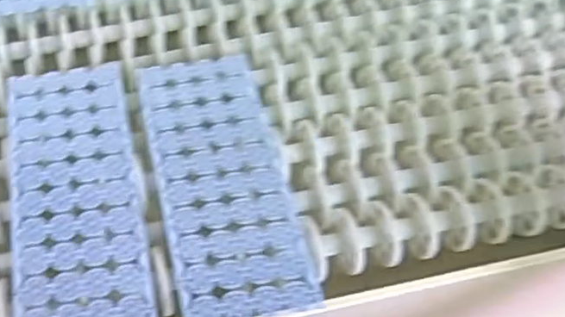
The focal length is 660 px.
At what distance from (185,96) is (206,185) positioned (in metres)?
0.073

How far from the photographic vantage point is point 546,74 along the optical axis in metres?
0.524

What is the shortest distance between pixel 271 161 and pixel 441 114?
5.07 inches

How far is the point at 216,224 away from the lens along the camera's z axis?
1.327 ft

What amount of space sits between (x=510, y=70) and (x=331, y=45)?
0.127 metres

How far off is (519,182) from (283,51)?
18.1cm

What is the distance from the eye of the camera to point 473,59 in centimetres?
52.0

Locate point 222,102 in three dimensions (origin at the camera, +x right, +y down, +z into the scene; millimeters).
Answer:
(-42, -38, 457)

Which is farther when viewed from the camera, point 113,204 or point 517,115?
point 517,115

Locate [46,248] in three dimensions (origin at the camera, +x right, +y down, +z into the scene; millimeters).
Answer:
(-140, 54, 377)

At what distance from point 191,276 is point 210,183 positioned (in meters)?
0.064

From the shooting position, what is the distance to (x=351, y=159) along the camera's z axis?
45.9 cm

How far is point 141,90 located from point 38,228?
0.123m

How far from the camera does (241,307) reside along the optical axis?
0.380 m

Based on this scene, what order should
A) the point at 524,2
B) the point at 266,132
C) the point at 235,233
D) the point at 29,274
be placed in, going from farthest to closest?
the point at 524,2, the point at 266,132, the point at 235,233, the point at 29,274

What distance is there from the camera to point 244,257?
0.397 metres

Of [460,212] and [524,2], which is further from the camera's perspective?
[524,2]

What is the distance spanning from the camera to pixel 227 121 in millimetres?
446

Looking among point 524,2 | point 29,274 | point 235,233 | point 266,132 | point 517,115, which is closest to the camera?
point 29,274

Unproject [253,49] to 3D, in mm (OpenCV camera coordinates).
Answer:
(-24, -82, 505)

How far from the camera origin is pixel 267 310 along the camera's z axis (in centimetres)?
38.3

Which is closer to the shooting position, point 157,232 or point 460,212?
point 157,232

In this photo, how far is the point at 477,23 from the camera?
0.541m
